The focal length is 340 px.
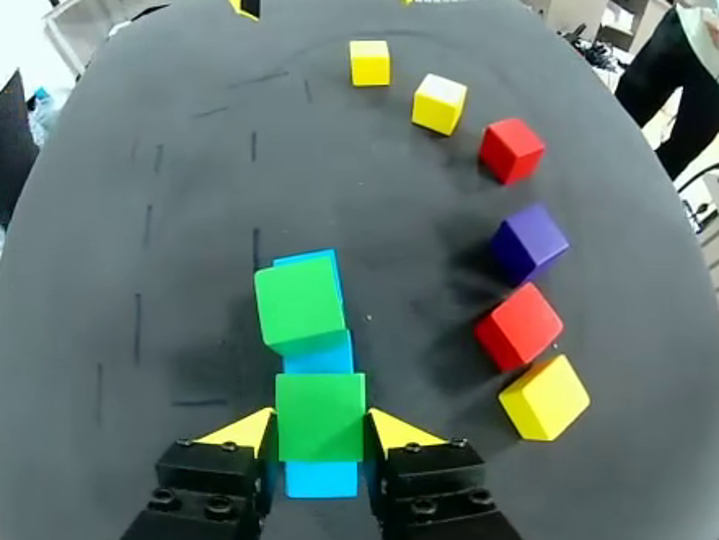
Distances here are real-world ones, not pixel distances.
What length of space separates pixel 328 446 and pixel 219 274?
0.126 m

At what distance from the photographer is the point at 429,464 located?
73 millimetres

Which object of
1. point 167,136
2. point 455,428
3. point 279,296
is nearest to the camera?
point 279,296

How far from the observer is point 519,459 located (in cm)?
14.9

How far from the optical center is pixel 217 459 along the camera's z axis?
2.86 inches

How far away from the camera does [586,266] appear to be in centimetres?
19.2

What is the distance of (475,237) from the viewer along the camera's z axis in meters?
0.201

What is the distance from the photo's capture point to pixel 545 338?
146 mm

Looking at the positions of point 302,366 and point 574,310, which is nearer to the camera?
point 302,366

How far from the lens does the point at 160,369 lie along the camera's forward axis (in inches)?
6.70

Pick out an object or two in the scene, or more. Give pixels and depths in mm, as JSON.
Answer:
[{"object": "yellow cube", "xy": [545, 398], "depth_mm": 134}, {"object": "purple cube", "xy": [529, 242], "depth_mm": 165}, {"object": "desk", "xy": [111, 211], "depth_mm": 219}, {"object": "red cube", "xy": [517, 327], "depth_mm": 148}]

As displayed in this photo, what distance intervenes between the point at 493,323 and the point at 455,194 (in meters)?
0.095

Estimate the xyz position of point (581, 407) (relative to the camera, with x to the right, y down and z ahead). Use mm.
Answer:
(109, 64, 131)

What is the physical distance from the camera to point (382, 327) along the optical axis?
0.180 metres

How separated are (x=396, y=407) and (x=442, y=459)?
0.295ft

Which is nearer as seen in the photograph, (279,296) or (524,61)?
(279,296)

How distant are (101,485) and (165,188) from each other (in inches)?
8.55

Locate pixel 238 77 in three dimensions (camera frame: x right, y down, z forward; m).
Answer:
(-0.110, -0.187, 0.277)
